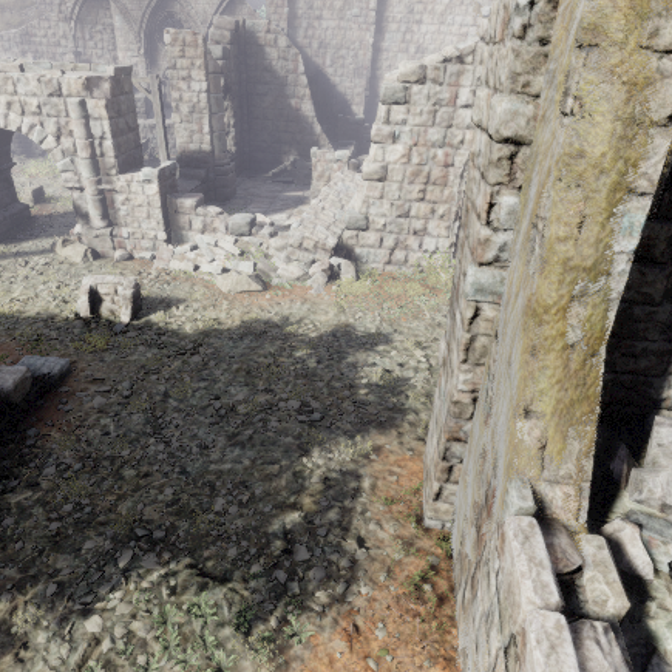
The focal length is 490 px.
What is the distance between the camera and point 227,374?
374 inches

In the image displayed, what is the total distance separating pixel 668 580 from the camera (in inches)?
151

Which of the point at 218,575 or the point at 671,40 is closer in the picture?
the point at 671,40

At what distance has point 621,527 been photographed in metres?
3.99

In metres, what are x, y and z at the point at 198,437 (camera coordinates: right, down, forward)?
(-2.20, 1.63, 7.83)

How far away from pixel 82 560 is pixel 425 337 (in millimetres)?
7837

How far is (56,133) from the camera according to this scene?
13775mm

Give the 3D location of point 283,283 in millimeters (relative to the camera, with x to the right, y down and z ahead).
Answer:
(-1445, -1424, 13541)

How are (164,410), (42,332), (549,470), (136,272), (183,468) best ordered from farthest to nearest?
(136,272) > (42,332) > (164,410) > (183,468) > (549,470)

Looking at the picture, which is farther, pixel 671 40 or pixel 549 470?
pixel 549 470

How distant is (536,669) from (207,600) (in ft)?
12.8

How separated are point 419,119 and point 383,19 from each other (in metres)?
20.3

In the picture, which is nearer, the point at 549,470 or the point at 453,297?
the point at 549,470

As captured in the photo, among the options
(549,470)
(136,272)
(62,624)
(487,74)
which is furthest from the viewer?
(136,272)

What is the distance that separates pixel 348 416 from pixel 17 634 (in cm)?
522

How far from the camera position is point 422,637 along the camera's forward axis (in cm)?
516

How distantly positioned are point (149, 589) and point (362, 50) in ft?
101

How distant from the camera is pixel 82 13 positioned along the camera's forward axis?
95.0ft

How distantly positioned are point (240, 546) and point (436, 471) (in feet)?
8.52

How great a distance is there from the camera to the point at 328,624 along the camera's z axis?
5.24 meters

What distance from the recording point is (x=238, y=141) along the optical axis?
870 inches

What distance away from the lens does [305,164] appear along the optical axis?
22624 millimetres

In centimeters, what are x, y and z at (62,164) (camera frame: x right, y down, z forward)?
(-780, -487, 1410)
